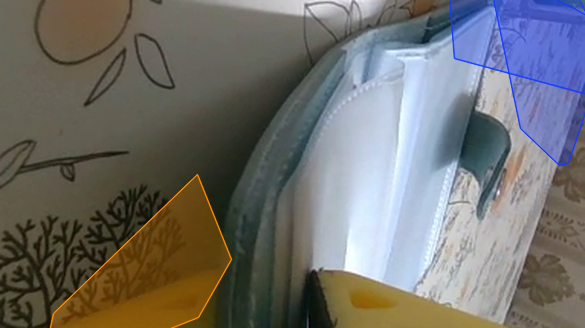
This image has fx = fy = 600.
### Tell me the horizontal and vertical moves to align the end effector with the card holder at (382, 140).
Jog 2.3 centimetres right and 0.4 centimetres up.

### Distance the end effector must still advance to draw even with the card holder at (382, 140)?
3.9 centimetres ahead.

